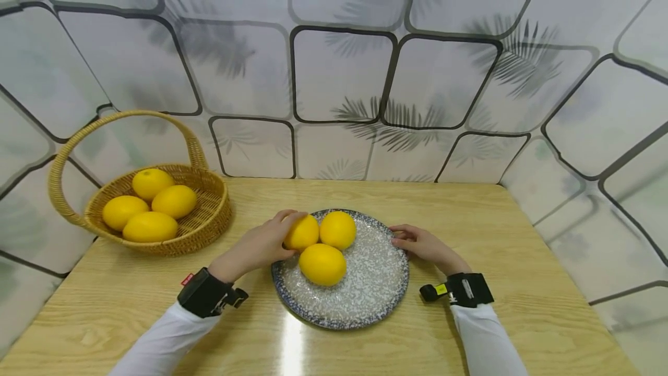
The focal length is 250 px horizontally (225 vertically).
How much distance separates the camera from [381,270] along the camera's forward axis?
19.85 inches

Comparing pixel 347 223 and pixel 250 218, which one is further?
pixel 250 218

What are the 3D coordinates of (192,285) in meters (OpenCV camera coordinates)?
(-0.192, 0.148, 0.343)

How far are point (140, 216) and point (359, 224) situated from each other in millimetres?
442

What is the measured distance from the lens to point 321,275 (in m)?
0.445

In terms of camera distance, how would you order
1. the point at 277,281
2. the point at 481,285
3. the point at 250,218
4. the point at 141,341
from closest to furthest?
the point at 141,341
the point at 481,285
the point at 277,281
the point at 250,218

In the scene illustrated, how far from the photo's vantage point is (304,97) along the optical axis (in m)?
0.525

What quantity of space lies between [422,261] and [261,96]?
513 mm

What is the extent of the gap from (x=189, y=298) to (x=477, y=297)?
425 millimetres

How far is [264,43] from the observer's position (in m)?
0.451

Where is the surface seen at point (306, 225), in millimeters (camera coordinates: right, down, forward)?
(-52, 82, 490)

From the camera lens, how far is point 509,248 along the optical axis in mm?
569

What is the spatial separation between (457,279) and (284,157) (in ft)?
1.546

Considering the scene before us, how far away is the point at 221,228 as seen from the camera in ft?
1.776

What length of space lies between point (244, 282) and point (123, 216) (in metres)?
0.260

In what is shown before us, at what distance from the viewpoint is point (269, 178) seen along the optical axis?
0.698 meters

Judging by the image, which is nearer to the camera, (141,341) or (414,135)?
(141,341)

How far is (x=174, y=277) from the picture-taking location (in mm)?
479

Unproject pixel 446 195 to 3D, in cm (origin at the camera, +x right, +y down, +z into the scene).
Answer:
(30.8, 2.4, 68.2)

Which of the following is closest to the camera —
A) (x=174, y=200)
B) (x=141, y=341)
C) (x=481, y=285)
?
(x=141, y=341)

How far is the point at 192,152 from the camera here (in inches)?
21.93

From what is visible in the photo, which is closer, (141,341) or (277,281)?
(141,341)

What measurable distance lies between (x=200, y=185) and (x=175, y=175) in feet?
0.217
